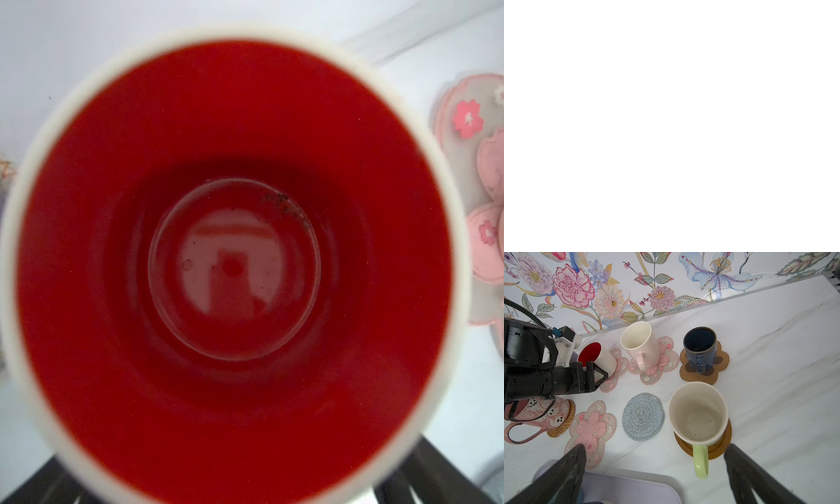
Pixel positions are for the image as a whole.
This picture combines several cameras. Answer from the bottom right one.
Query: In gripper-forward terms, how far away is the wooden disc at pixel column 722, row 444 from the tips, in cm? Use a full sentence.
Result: The wooden disc at pixel column 722, row 444 lies ahead of the gripper tips, along the gripper axis, by 10.8 cm.
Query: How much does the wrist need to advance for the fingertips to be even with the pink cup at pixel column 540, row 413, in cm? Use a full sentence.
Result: Projected onto the approach axis, the distance from the fingertips to the pink cup at pixel column 540, row 413 comes to 21.2 cm.
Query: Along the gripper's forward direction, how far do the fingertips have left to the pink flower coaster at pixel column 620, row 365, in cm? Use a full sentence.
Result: Along where the gripper points, the separation between its tips and the pink flower coaster at pixel column 620, row 365 is 35.1 cm.
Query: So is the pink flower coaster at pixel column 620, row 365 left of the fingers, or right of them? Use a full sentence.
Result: With the gripper as reference, the pink flower coaster at pixel column 620, row 365 sits to the left.
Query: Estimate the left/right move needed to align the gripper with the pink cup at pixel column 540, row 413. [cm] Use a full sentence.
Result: In the left-right direction, the pink cup at pixel column 540, row 413 is displaced from the claw by 28.0 cm to the left.
